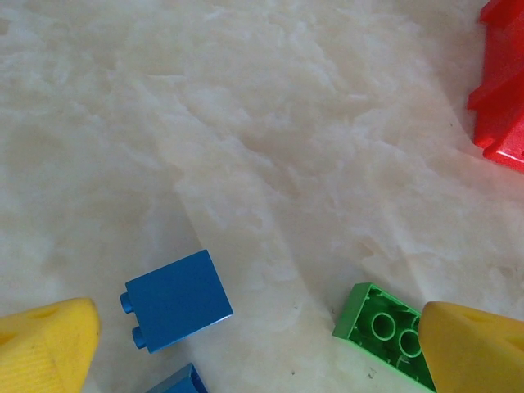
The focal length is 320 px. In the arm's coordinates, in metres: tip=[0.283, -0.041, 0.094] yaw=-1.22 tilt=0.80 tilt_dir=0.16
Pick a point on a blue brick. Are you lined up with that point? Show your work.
Blue brick: at (176, 299)
Going straight down, the gripper lands at: (236, 313)
Gap right in the picture ≈ -0.027 m
Gap up in the picture ≈ 0.006 m
Picture right, in the arm's axes = (cos(yaw), sin(yaw)) = (cos(-1.22), sin(-1.22)) = (0.344, -0.939)
Picture up, in the arm's axes = (-sin(yaw), cos(yaw)) = (0.939, 0.344)
Move = gap right × picture right + gap up × picture up = -0.027 × (0.344, -0.939) + 0.006 × (0.939, 0.344) = (-0.004, 0.027) m
Goal = tip + move = (0.283, -0.041) + (-0.004, 0.027) = (0.279, -0.014) m
Length of the move = √((-0.004)² + 0.027²) = 0.027 m
Lined up (within 0.02 m)? 0.027 ≥ 0.02, so no
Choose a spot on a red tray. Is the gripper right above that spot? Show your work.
Red tray: at (501, 91)
Going straight down, the gripper lands at: (236, 313)
Gap right in the picture ≈ 0.168 m
Gap up in the picture ≈ 0.136 m
Picture right, in the arm's axes = (cos(yaw), sin(yaw)) = (cos(-1.22), sin(-1.22)) = (0.344, -0.939)
Picture up, in the arm's axes = (-sin(yaw), cos(yaw)) = (0.939, 0.344)
Move = gap right × picture right + gap up × picture up = 0.168 × (0.344, -0.939) + 0.136 × (0.939, 0.344) = (0.185, -0.111) m
Goal = tip + move = (0.283, -0.041) + (0.185, -0.111) = (0.468, -0.152) m
Length of the move = √(0.185² + (-0.111)²) = 0.216 m
Lined up (within 0.02 m)? 0.216 ≥ 0.02, so no
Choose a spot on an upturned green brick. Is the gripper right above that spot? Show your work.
Upturned green brick: at (381, 328)
Going straight down, the gripper lands at: (236, 313)
Gap right in the picture ≈ 0.077 m
Gap up in the picture ≈ -0.008 m
Picture right, in the arm's axes = (cos(yaw), sin(yaw)) = (cos(-1.22), sin(-1.22)) = (0.344, -0.939)
Picture up, in the arm's axes = (-sin(yaw), cos(yaw)) = (0.939, 0.344)
Move = gap right × picture right + gap up × picture up = 0.077 × (0.344, -0.939) + (-0.008) × (0.939, 0.344) = (0.019, -0.075) m
Goal = tip + move = (0.283, -0.041) + (0.019, -0.075) = (0.302, -0.116) m
Length of the move = √(0.019² + (-0.075)²) = 0.077 m
Lined up (within 0.02 m)? 0.077 ≥ 0.02, so no
